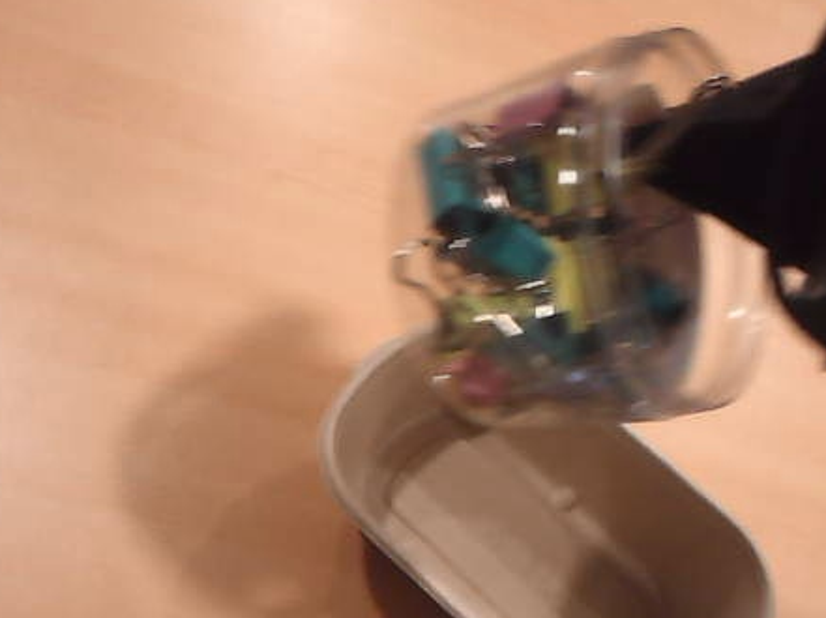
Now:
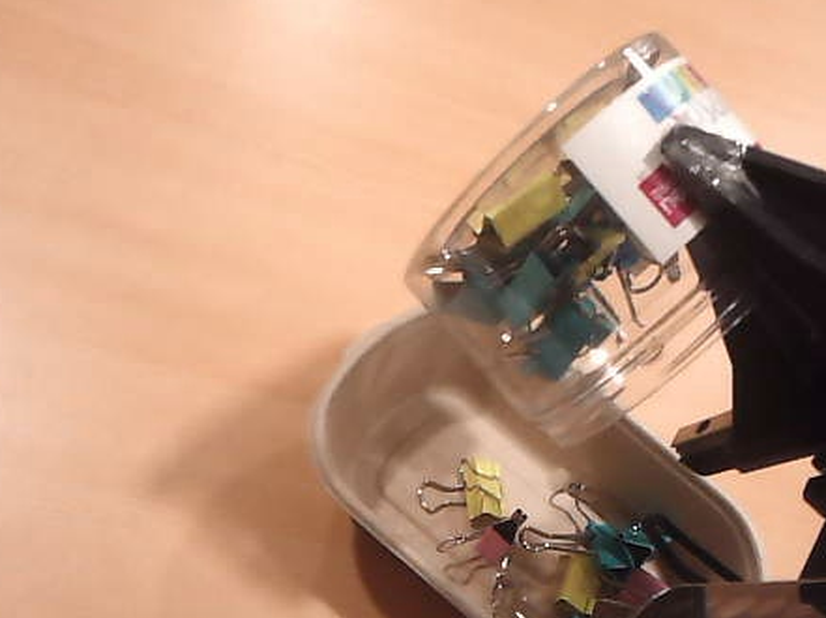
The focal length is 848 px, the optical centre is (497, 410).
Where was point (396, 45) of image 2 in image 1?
[394, 66]
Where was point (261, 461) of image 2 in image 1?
[263, 479]
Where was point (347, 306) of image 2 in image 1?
[348, 323]
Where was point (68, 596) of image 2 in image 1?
[69, 616]
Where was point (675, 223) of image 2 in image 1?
moved
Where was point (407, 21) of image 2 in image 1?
[405, 42]
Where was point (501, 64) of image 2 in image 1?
[498, 84]
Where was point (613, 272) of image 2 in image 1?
moved
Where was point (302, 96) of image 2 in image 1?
[301, 116]
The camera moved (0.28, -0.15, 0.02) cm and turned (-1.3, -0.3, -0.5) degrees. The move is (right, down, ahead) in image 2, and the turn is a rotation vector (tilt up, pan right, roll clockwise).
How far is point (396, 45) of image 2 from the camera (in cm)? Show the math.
Match in image 1: (394, 66)
Lens distortion: small
Corrected for the turn = (394, 66) rotated by (1.3, 0.3, 0.5) degrees = (401, 43)
Parallax in x = 401 − 396 = 5 px, too small to triangulate
Depth ≈ 48.9 cm
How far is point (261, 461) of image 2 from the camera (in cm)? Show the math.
Match in image 1: (263, 479)
Lens distortion: small
Corrected for the turn = (263, 479) rotated by (1.3, 0.3, 0.5) degrees = (268, 458)
Parallax in x = 268 − 261 = 7 px, too small to triangulate
Depth ≈ 35.5 cm
